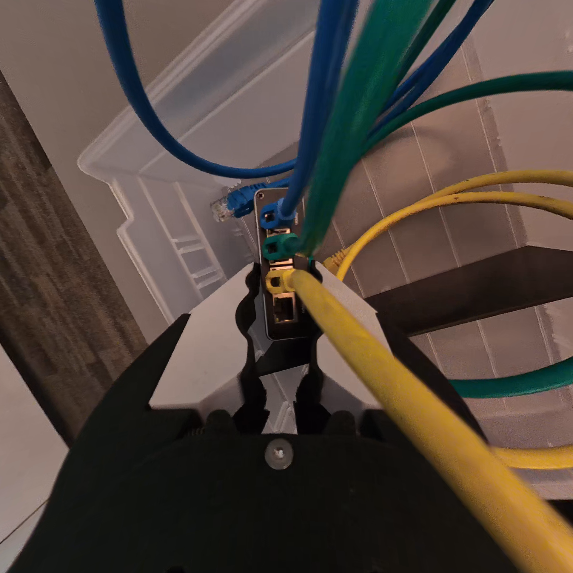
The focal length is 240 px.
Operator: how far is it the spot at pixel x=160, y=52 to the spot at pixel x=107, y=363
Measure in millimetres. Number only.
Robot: 1762
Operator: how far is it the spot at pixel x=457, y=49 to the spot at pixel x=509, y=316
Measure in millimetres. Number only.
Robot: 167
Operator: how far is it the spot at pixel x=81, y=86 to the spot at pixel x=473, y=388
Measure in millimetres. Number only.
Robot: 355
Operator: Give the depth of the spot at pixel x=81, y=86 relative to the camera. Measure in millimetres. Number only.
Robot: 212
